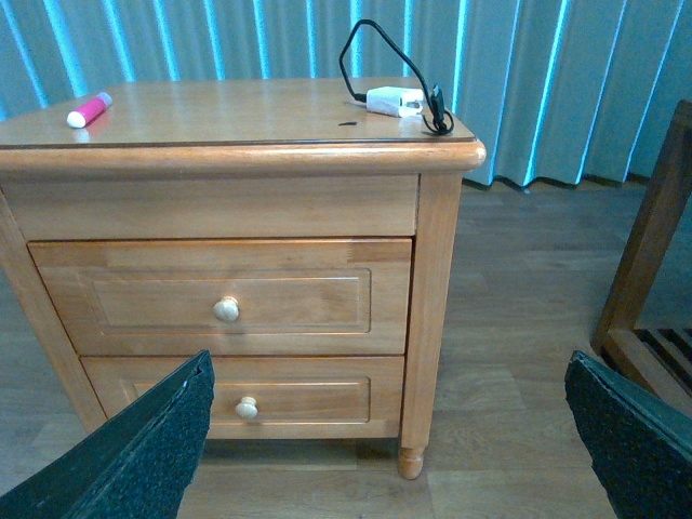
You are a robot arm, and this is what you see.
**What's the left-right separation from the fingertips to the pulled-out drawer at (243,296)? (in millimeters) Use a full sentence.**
Measured left/right from the fingertips, the pulled-out drawer at (243,296) sits 114 millimeters to the left.

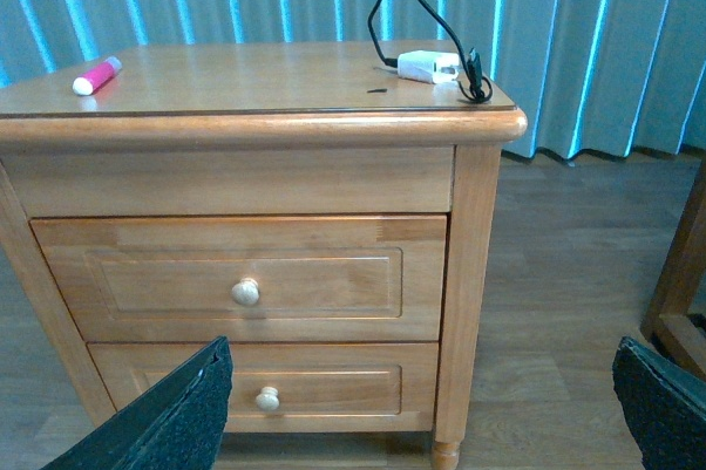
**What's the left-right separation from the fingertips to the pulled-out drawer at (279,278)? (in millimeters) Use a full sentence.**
Measured left/right from the fingertips, the pulled-out drawer at (279,278) sits 99 millimeters to the left.

